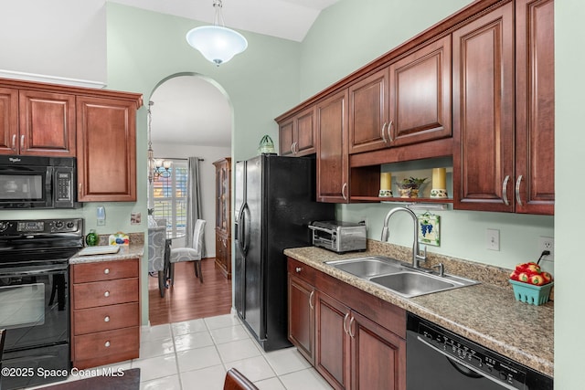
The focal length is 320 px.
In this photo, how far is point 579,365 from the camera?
841 millimetres

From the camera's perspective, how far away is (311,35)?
359cm

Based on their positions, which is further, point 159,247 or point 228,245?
point 228,245

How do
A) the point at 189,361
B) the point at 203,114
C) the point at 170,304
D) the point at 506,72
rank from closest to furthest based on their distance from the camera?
the point at 506,72 < the point at 189,361 < the point at 170,304 < the point at 203,114

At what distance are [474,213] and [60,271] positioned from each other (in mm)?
2853

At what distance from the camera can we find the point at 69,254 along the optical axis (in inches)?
102

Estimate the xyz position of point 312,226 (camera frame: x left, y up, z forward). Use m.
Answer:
(-0.18, -0.28, 2.88)

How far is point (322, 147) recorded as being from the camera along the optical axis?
280 centimetres

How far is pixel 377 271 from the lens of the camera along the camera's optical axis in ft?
7.90

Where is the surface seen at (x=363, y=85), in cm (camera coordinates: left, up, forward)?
(-50, 78, 229)

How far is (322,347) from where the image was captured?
7.50 ft

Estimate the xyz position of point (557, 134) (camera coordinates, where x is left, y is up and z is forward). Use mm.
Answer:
(-735, 168, 891)

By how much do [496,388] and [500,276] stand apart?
743 mm

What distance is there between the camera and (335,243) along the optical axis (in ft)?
8.52

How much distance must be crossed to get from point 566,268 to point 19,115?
11.2ft

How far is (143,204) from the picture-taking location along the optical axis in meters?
3.12

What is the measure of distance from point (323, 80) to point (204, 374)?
2.92 m

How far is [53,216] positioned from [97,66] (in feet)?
5.27

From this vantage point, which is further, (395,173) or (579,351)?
(395,173)

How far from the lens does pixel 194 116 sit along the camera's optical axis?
207 inches

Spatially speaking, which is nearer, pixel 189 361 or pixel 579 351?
pixel 579 351

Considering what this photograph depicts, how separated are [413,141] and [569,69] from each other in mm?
1020

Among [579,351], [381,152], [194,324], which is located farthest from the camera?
[194,324]
